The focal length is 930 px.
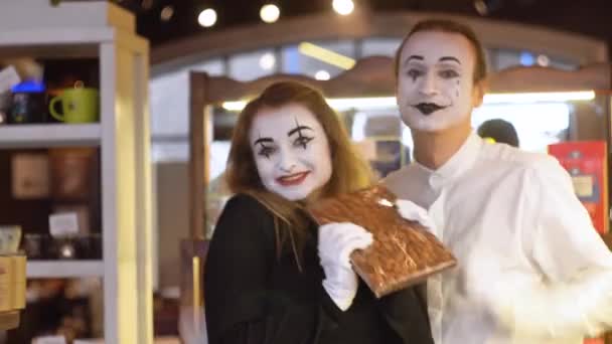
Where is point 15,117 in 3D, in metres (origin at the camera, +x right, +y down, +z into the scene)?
(-0.93, -0.18, 2.99)

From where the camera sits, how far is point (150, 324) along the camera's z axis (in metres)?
3.14

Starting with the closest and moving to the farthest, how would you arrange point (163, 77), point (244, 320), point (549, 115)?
point (244, 320), point (549, 115), point (163, 77)

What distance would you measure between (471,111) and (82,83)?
1697 mm

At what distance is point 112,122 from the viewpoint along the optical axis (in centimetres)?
288

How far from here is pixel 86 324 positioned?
9.87 feet

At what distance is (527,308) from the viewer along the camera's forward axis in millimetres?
1536

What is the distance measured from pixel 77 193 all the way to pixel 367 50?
5.40 meters

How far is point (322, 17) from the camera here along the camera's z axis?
21.9ft

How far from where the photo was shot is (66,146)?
309 centimetres

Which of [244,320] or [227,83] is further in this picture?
[227,83]

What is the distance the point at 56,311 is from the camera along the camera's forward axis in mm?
3012

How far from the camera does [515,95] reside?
2771mm

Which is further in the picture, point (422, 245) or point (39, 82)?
point (39, 82)

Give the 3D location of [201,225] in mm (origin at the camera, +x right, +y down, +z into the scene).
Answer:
(-323, 167, 2881)

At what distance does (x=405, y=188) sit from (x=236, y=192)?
1.06ft

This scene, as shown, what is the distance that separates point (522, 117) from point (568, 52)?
4119mm

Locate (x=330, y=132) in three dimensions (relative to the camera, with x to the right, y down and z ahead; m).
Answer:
(0.04, -0.07, 1.61)

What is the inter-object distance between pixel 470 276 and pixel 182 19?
527 centimetres

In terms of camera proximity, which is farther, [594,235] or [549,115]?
[549,115]

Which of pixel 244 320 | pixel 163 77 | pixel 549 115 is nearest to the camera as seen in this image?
pixel 244 320

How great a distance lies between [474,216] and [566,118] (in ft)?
4.16

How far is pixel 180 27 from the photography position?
22.4 ft
